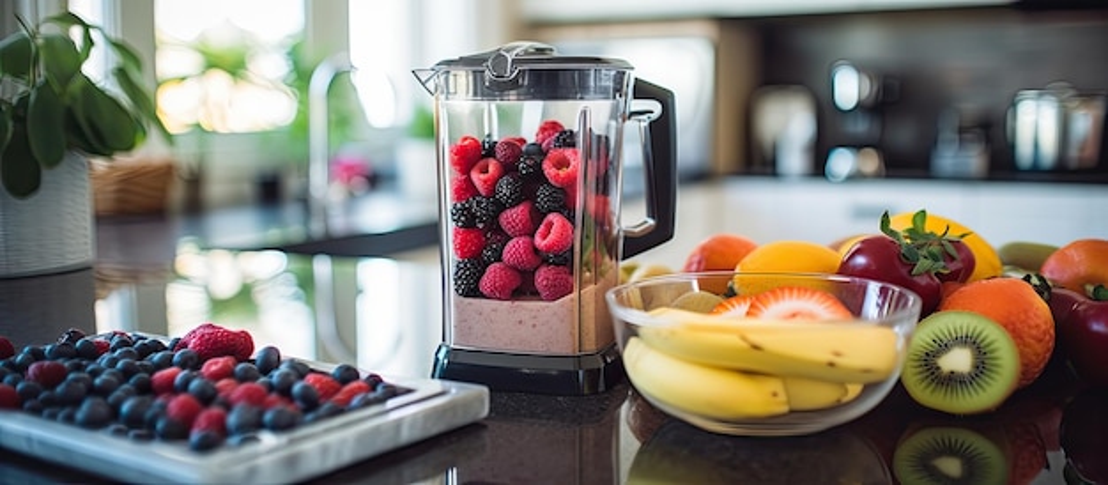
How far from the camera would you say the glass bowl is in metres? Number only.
0.926

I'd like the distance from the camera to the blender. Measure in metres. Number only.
1.090

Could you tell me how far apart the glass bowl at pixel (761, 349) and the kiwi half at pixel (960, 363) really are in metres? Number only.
0.165

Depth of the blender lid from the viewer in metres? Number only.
1.090

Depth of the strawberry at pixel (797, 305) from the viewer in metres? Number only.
0.984

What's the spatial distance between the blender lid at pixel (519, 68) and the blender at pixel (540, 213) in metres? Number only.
0.090

